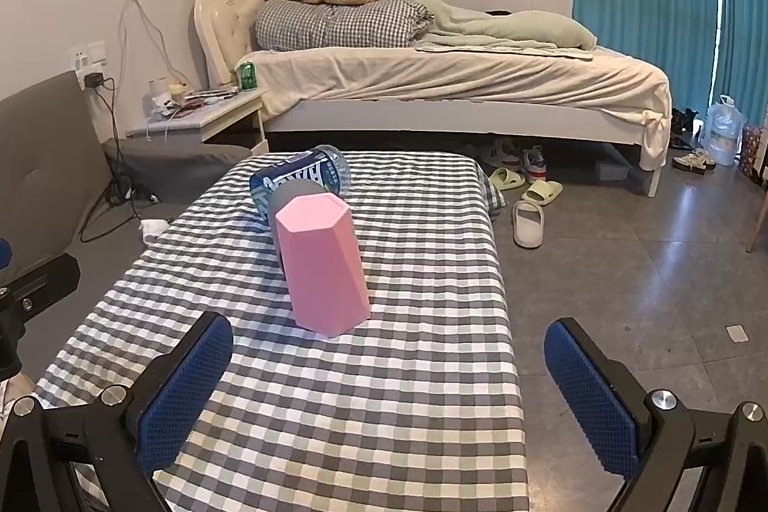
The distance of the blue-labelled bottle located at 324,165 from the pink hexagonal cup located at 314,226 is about 200mm.
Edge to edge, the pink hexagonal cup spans 56mm.
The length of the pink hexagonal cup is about 110mm.
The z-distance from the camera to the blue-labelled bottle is 434mm.
